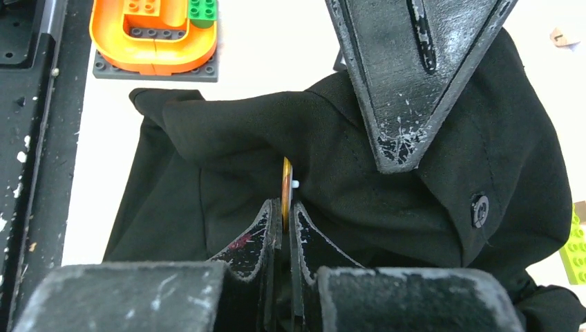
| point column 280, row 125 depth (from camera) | 0.125 m |
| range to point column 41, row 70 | 0.307 m |
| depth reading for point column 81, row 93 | 0.312 m |
